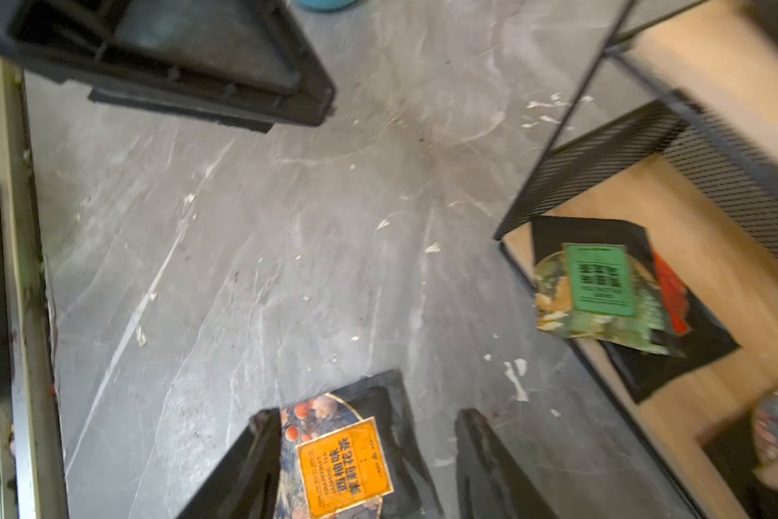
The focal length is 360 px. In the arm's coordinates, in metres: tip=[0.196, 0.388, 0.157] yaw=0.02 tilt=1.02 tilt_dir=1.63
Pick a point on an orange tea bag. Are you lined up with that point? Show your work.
Orange tea bag: at (345, 468)
Spot straight below the gripper: (376, 447)
Offset right in the image ~ -0.019 m
Offset up in the image ~ -0.010 m
Image right, in the arm's axes = (cos(yaw), sin(yaw)) = (cos(0.02), sin(0.02)) = (1.000, 0.020)
Image up, in the arm's axes = (-sin(yaw), cos(yaw)) = (-0.020, 1.000)
Move = offset right * image right + offset up * image up = -0.019 * (1.000, 0.020) + (-0.010) * (-0.020, 1.000) = (-0.019, -0.010) m
Goal = tip + move = (0.196, 0.388) + (-0.019, -0.010) = (0.177, 0.378) m
Length of the move = sqrt((-0.019)**2 + (-0.010)**2) = 0.021 m
Lined up (within 0.02 m)? 0.021 >= 0.02, so no
